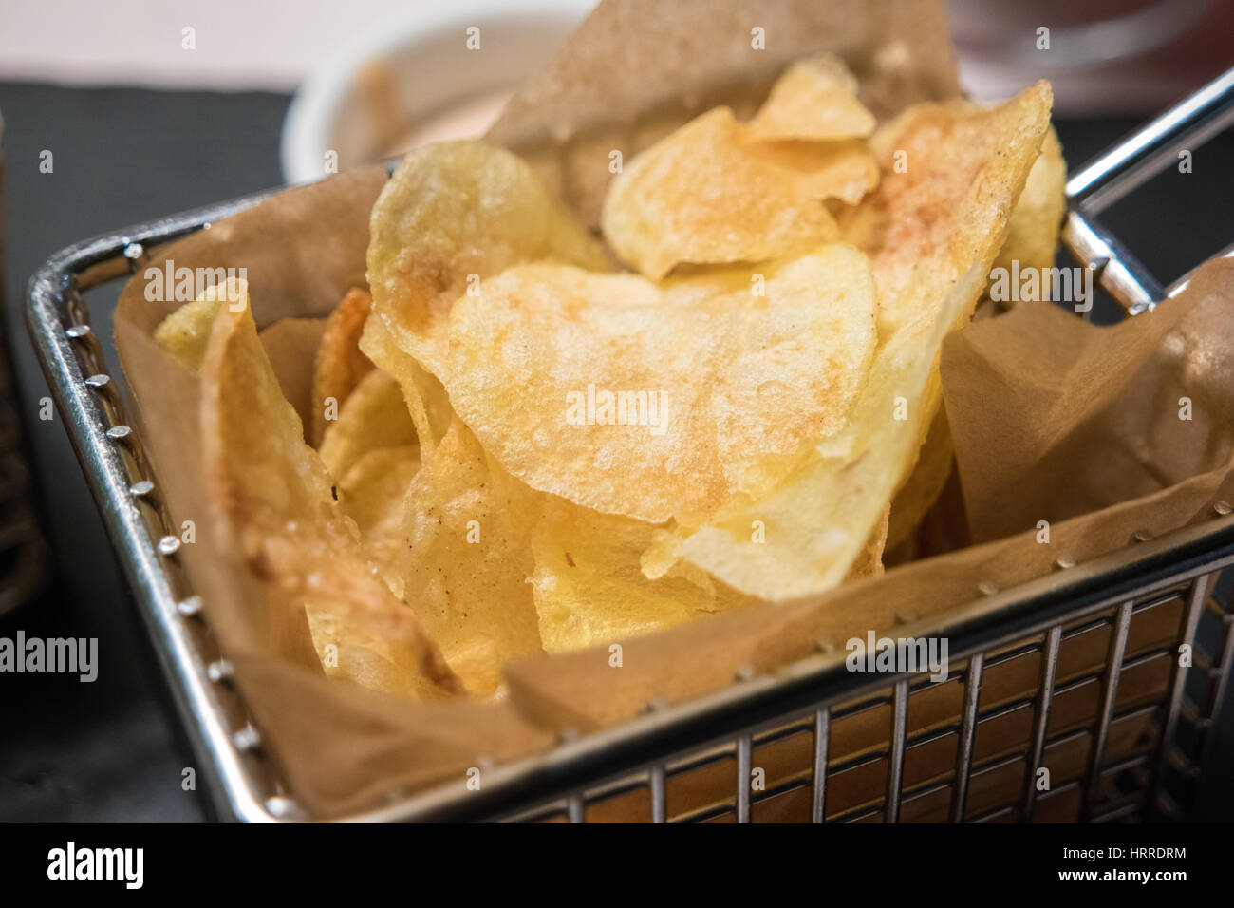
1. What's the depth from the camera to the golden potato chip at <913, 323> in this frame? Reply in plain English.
Around 171 millimeters.
